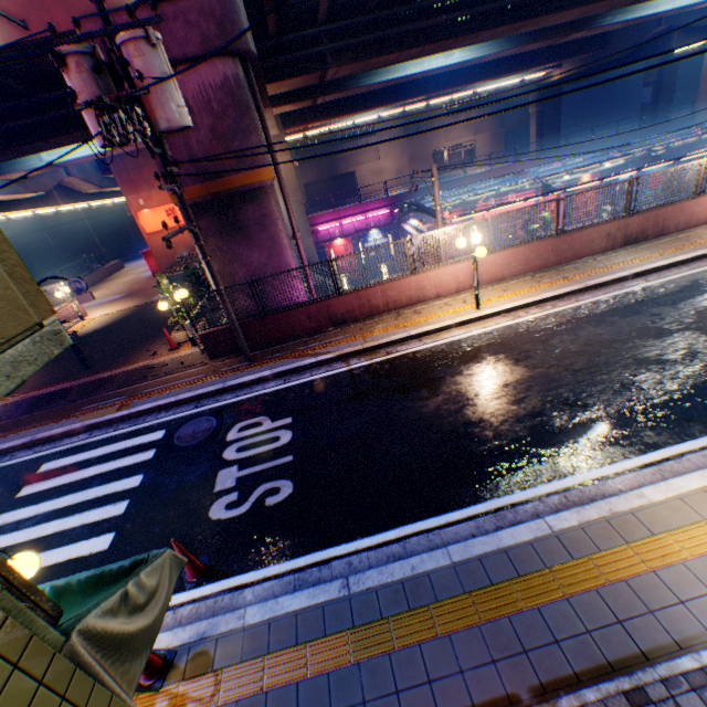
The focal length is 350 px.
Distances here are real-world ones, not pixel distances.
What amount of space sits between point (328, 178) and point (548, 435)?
52660 millimetres

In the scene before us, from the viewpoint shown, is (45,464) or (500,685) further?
(45,464)

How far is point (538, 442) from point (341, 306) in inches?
286

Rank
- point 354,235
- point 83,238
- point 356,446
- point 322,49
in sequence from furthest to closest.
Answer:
point 83,238 → point 354,235 → point 322,49 → point 356,446

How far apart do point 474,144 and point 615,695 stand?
59.4m

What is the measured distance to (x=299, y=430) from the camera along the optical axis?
795 centimetres

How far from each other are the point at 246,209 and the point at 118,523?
364 inches

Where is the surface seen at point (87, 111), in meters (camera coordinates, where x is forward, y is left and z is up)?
(7.14, 5.37, 4.90)

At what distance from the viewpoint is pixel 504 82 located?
110 ft

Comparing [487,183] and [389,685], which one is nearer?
[389,685]

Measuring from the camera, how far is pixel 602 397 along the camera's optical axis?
676cm

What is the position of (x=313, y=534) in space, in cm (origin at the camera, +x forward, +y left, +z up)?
(561, 64, -286)

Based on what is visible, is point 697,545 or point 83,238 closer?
point 697,545

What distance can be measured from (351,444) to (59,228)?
2294 inches

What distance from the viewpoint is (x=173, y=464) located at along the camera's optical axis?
7.89m

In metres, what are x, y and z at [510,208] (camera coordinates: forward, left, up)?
(34.03, -15.15, 13.98)

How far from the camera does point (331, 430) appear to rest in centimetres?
770

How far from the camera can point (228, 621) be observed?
14.9ft

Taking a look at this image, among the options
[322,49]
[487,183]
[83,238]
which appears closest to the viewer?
[322,49]

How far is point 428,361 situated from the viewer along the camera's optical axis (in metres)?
9.22

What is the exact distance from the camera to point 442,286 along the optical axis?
1189cm

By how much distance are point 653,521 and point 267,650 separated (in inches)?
196

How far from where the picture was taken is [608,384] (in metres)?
7.01
